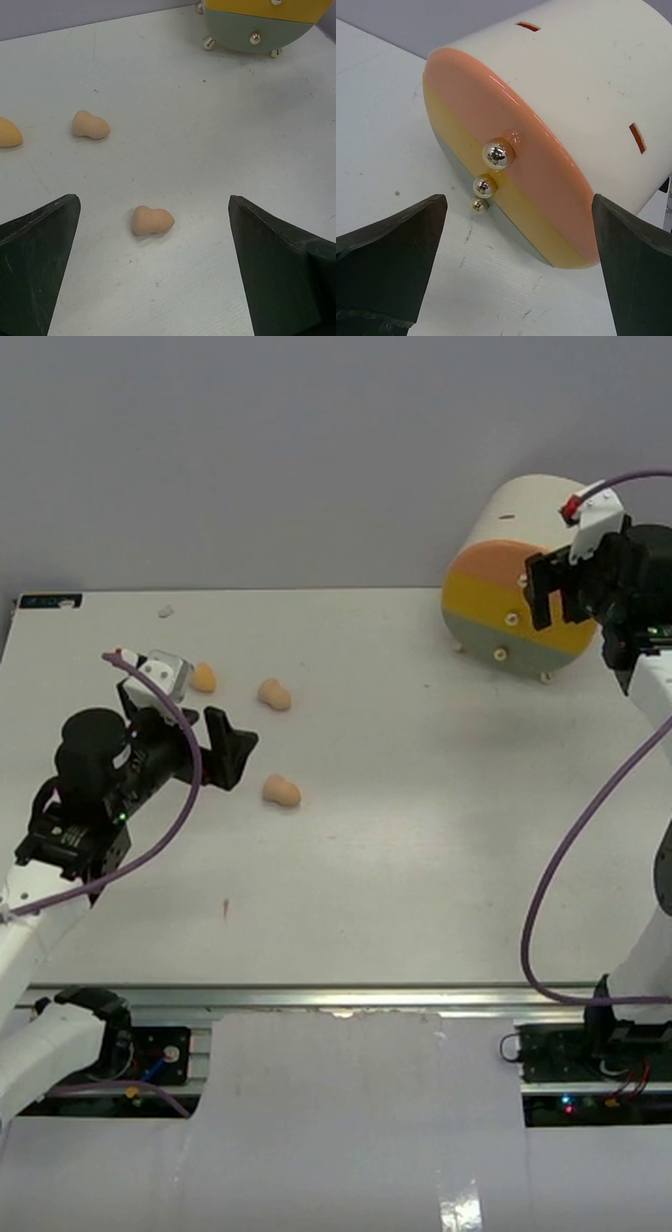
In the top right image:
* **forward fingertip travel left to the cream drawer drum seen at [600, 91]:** 3.2 inches
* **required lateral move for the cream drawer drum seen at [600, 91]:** Right
